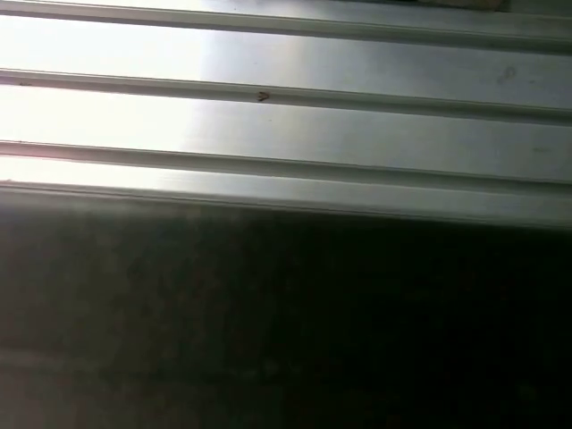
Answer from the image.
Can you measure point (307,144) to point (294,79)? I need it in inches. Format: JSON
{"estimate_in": 1.4}
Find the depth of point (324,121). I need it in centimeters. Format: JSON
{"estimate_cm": 19.2}
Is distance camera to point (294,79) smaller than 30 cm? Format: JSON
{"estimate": true}
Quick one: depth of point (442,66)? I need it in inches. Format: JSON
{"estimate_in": 7.6}
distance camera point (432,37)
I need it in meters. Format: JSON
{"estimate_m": 0.195}
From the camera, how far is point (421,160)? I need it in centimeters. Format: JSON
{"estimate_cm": 18.9}
